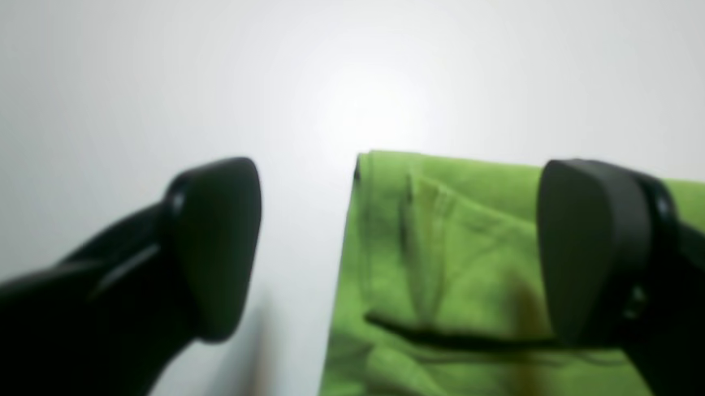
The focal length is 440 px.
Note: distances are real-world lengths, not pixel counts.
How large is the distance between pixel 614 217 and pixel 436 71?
0.139 meters

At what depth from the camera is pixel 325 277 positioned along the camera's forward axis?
164 millimetres

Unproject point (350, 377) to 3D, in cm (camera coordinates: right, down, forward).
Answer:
(0.0, 6.1, 14.9)

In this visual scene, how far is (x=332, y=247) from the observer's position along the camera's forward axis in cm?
16.8

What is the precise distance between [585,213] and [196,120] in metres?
0.163

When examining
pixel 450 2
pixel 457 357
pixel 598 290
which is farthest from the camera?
pixel 450 2

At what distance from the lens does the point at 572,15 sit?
197 millimetres

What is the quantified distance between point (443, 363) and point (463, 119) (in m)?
0.097

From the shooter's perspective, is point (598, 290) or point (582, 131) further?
point (582, 131)

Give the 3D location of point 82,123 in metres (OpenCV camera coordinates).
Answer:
(-0.112, -0.031, 0.200)

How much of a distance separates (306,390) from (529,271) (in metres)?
0.087

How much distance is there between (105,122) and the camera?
0.653 feet

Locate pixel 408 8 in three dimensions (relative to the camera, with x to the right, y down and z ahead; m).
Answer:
(0.027, -0.088, 0.207)

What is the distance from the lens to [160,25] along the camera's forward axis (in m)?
0.217

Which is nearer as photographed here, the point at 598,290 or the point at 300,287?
the point at 598,290

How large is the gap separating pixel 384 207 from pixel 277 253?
0.044 meters

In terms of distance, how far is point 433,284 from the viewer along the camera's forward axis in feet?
0.480

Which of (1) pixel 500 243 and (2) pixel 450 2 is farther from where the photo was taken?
(2) pixel 450 2

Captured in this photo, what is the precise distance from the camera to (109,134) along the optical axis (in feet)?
0.646

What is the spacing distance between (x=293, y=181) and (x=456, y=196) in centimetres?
6.5

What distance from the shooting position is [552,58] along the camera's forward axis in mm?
189

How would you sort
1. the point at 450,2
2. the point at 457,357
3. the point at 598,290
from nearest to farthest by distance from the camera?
the point at 598,290
the point at 457,357
the point at 450,2

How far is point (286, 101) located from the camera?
19.4 cm
